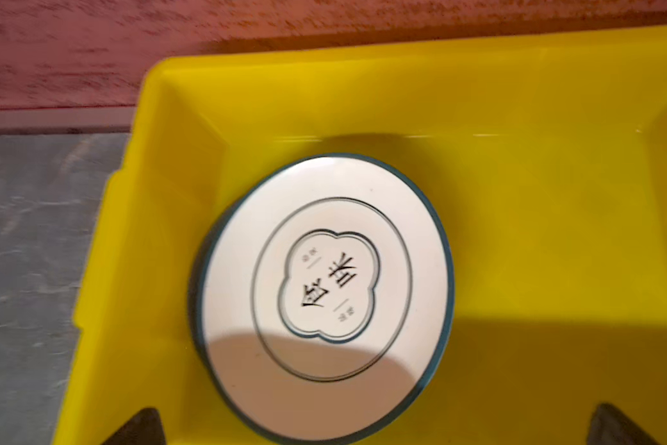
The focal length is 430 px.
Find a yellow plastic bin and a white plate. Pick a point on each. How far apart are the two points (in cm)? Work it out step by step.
Yellow plastic bin: pixel (646, 284), depth ≈ 29.0 cm
White plate: pixel (321, 319), depth ≈ 28.9 cm
Gap across the image ≈ 22.0 cm
Depth gap = 29.0 - 28.9 = 0.1 cm
Straight-line distance = √(gap across the image² + depth gap²) = √(22.0² + 0.1²) = 22.0 cm
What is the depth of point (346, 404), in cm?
26.1
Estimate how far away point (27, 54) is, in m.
0.369
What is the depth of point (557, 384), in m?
0.277
